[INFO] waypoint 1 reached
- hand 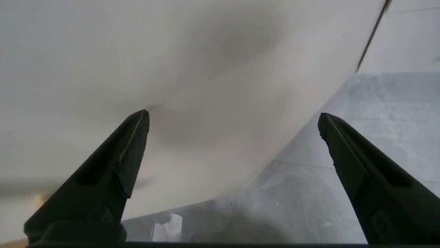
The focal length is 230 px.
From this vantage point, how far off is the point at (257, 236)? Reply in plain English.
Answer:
Depth: 24.8 inches.
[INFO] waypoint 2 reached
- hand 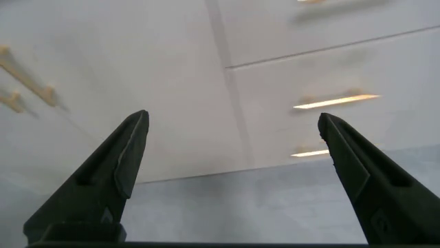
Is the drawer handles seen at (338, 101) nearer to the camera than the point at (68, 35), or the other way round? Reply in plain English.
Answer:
The closer one is the point at (68, 35).
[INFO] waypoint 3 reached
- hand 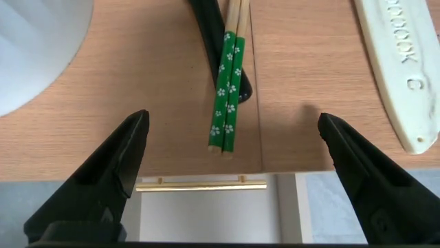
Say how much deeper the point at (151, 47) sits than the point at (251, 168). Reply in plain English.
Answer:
Roughly 0.9 inches farther from the camera.
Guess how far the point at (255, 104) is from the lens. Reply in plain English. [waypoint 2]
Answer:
The camera is 19.1 inches from the point at (255, 104).
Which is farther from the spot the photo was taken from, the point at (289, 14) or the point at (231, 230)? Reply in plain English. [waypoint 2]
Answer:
It's the point at (231, 230).
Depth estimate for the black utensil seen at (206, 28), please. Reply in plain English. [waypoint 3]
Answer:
6.2 inches, roughly.
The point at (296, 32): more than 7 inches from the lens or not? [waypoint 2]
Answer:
Yes.
